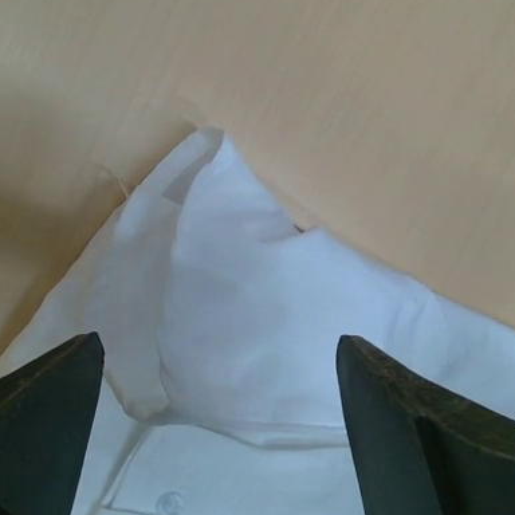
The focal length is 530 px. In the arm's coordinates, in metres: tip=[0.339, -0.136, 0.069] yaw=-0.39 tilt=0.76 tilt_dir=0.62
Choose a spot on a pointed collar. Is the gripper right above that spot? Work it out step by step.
Pointed collar: at (250, 295)
Going straight down, the gripper lands at: (154, 296)
Offset right in the image ≈ 0.041 m
Offset up in the image ≈ -0.006 m
Image right, in the arm's axes = (cos(yaw), sin(yaw)) = (cos(-0.39), sin(-0.39)) = (0.925, -0.380)
Image up, in the arm's axes = (-sin(yaw), cos(yaw)) = (0.380, 0.925)
Move = offset right * image right + offset up * image up = 0.041 * (0.925, -0.380) + (-0.006) * (0.380, 0.925) = (0.036, -0.021) m
Target = tip + move = (0.339, -0.136) + (0.036, -0.021) = (0.375, -0.157) m
Length of the move = sqrt(0.036^2 + (-0.021)^2) = 0.042 m
Lined up (within 0.02 m)? 0.042 >= 0.02, so no
